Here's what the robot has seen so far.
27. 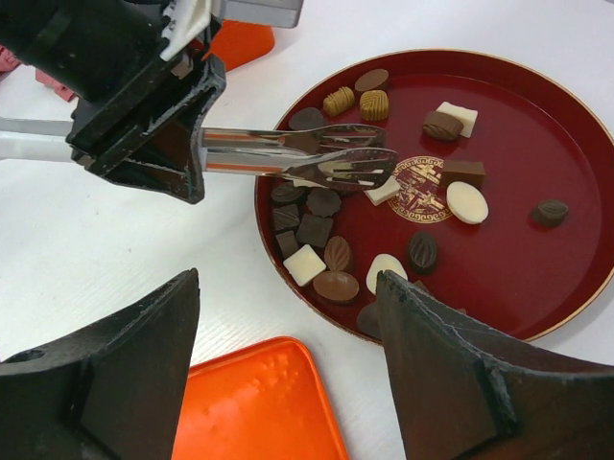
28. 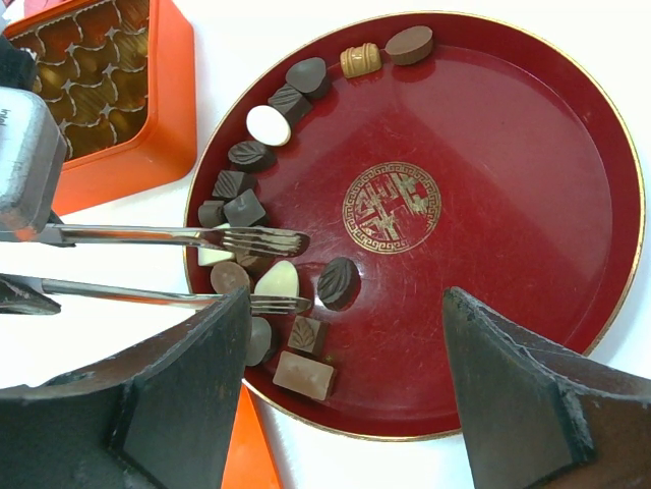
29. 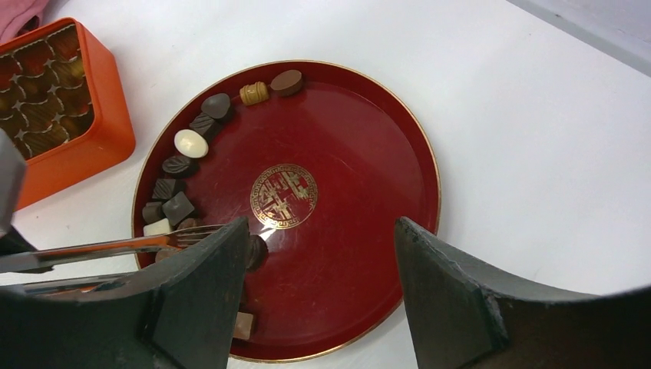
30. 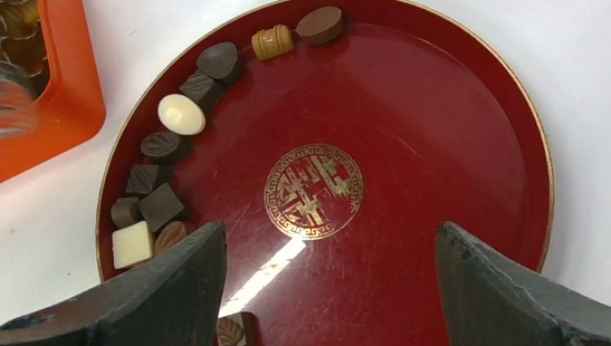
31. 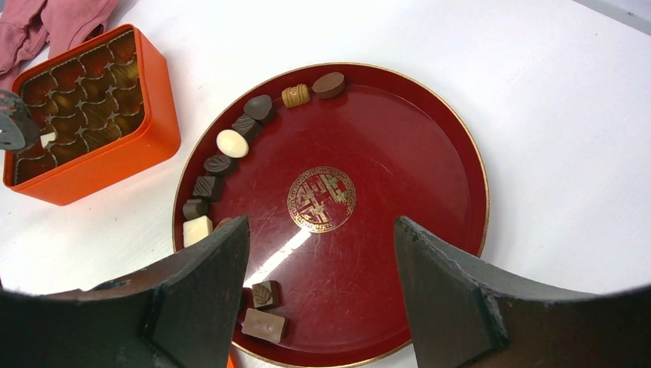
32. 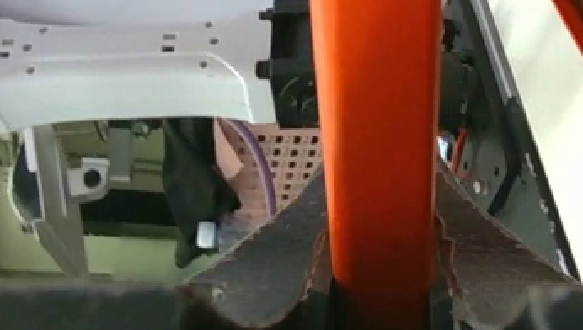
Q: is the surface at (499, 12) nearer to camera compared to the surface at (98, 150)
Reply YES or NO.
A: YES
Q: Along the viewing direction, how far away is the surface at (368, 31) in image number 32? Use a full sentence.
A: The surface at (368, 31) in image number 32 lies at roughly 5.9 cm from the camera.
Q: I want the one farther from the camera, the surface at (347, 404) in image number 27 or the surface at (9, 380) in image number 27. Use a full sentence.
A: Between the surface at (347, 404) in image number 27 and the surface at (9, 380) in image number 27, the one lying at greater depth is the surface at (347, 404) in image number 27.
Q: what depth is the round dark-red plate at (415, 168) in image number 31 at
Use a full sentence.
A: The round dark-red plate at (415, 168) in image number 31 lies at roughly 32.1 cm from the camera.
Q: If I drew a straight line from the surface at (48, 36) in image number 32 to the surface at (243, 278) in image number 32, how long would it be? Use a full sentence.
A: The surface at (48, 36) in image number 32 and the surface at (243, 278) in image number 32 are 44.2 cm apart.
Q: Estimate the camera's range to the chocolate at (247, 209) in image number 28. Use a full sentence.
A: The chocolate at (247, 209) in image number 28 has a depth from the camera of 32.5 cm.
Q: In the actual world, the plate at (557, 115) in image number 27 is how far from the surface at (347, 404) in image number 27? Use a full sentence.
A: The segment joining the plate at (557, 115) in image number 27 and the surface at (347, 404) in image number 27 has a length of 31.6 cm.
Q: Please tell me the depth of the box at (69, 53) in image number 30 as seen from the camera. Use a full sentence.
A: The camera sees the box at (69, 53) in image number 30 at a depth of 39.9 cm.
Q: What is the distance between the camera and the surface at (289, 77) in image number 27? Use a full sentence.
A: The z-distance from the camera to the surface at (289, 77) in image number 27 is 46.9 cm.
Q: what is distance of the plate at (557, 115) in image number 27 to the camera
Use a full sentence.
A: The camera sees the plate at (557, 115) in image number 27 at a depth of 38.4 cm.
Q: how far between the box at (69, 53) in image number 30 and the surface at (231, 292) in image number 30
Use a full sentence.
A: The 3D distance between the box at (69, 53) in image number 30 and the surface at (231, 292) in image number 30 comes to 23.9 cm.
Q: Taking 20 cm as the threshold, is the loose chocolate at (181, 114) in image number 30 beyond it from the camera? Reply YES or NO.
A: YES
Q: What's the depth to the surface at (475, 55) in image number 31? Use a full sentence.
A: The depth of the surface at (475, 55) in image number 31 is 36.2 cm.
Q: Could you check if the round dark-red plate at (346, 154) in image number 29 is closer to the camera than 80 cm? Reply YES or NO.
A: YES
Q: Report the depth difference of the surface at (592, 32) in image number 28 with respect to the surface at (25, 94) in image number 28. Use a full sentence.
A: The depth offset of the surface at (592, 32) in image number 28 relative to the surface at (25, 94) in image number 28 is 17.4 cm.
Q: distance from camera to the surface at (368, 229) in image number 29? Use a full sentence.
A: The z-distance from the camera to the surface at (368, 229) in image number 29 is 31.3 cm.
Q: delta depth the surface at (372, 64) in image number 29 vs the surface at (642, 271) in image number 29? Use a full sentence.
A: The extra depth of the surface at (372, 64) in image number 29 over the surface at (642, 271) in image number 29 is 10.8 cm.
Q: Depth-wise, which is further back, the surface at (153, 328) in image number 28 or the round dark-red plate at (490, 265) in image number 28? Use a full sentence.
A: Comparing the round dark-red plate at (490, 265) in image number 28 and the surface at (153, 328) in image number 28, the more distant object is the surface at (153, 328) in image number 28.
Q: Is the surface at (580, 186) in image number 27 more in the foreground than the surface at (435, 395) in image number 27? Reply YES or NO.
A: NO
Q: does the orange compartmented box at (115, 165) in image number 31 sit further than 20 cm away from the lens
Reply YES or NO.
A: YES
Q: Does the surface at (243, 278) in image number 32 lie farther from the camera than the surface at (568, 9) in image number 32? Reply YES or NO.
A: NO
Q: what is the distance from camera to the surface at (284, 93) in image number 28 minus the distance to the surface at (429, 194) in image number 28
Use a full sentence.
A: Depth-wise, the surface at (284, 93) in image number 28 exceeds the surface at (429, 194) in image number 28 by 5.1 cm.
